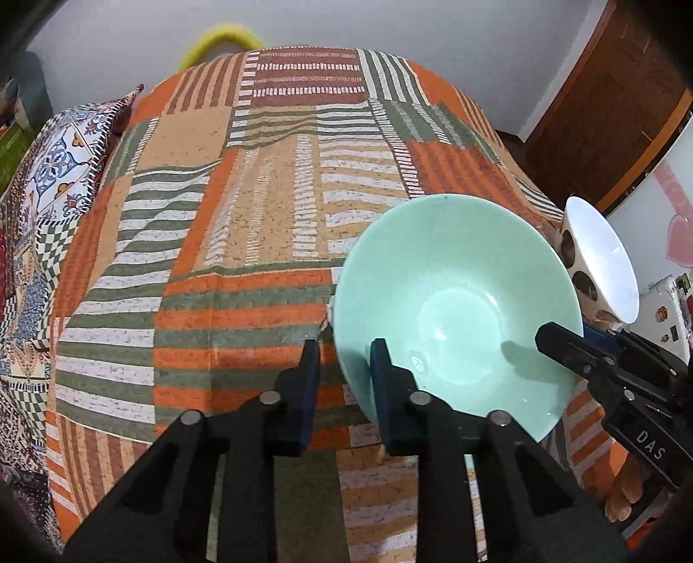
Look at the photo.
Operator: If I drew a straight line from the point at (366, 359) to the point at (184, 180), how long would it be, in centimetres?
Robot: About 26.1 centimetres
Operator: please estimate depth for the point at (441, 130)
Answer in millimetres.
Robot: About 303 millimetres
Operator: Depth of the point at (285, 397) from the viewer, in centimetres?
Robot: About 8.2 centimetres
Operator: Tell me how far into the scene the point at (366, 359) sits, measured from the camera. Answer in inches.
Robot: About 4.5 inches
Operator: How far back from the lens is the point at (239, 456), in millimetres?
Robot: About 53 millimetres
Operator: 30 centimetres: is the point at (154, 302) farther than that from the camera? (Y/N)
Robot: N
